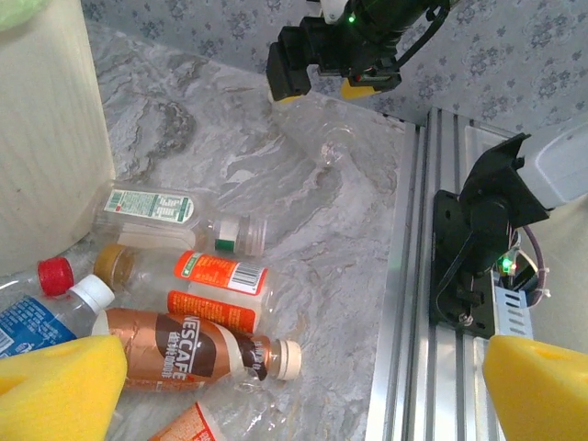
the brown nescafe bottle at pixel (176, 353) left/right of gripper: left
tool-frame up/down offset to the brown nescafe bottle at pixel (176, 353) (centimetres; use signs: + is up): -13.0
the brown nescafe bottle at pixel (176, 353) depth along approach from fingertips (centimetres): 12.6
